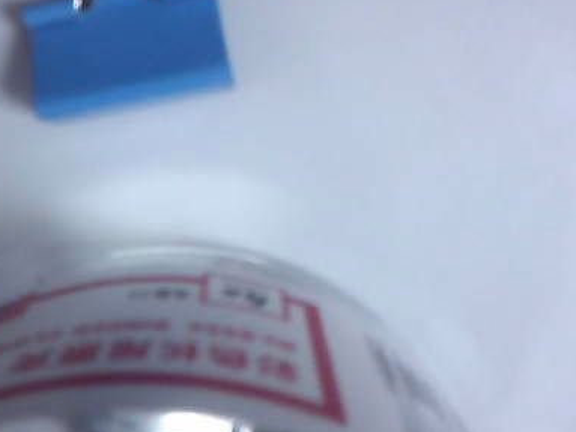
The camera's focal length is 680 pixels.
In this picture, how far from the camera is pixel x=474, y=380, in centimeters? About 10.6 cm.
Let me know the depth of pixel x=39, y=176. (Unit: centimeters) About 9.1 cm.
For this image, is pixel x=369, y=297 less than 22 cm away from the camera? Yes.
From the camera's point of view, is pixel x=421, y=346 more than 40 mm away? Yes.
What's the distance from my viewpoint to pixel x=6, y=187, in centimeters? About 9.1 cm.
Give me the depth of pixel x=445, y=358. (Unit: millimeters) About 104 mm.
